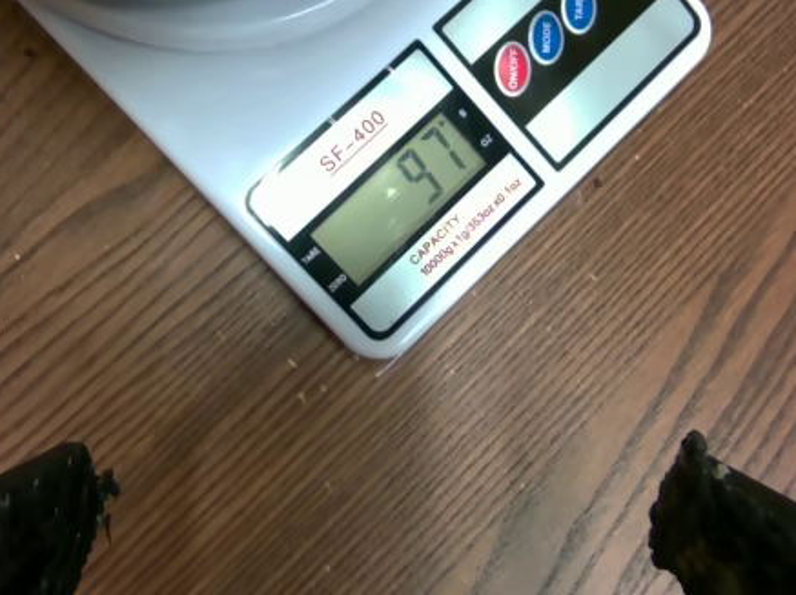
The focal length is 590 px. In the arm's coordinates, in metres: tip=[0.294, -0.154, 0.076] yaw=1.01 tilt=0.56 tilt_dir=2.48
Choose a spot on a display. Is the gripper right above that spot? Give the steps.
Display: at (427, 173)
Going straight down, the gripper lands at: (370, 407)
Offset right in the picture ≈ 0.015 m
Offset up in the picture ≈ 0.068 m
Picture right, in the arm's axes = (cos(yaw), sin(yaw)) = (cos(1.01), sin(1.01)) = (0.532, 0.847)
Picture up, in the arm's axes = (-sin(yaw), cos(yaw)) = (-0.847, 0.532)
Move = offset right × picture right + offset up × picture up = 0.015 × (0.532, 0.847) + 0.068 × (-0.847, 0.532) = (-0.050, 0.049) m
Target = tip + move = (0.294, -0.154) + (-0.050, 0.049) = (0.244, -0.105) m
Distance to move = √((-0.050)² + 0.049²) = 0.070 m
Lined up (within 0.02 m)? 0.070 ≥ 0.02, so no
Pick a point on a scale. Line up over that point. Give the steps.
Scale: at (385, 102)
Going straight down, the gripper lands at: (370, 407)
Offset right in the picture ≈ 0.002 m
Offset up in the picture ≈ 0.087 m
Picture right, in the arm's axes = (cos(yaw), sin(yaw)) = (cos(1.01), sin(1.01)) = (0.532, 0.847)
Picture up, in the arm's axes = (-sin(yaw), cos(yaw)) = (-0.847, 0.532)
Move = offset right × picture right + offset up × picture up = 0.002 × (0.532, 0.847) + 0.087 × (-0.847, 0.532) = (-0.073, 0.048) m
Target = tip + move = (0.294, -0.154) + (-0.073, 0.048) = (0.221, -0.106) m
Distance to move = √((-0.073)² + 0.048²) = 0.087 m
Lined up to begin with (within 0.02 m)? 0.087 ≥ 0.02, so no
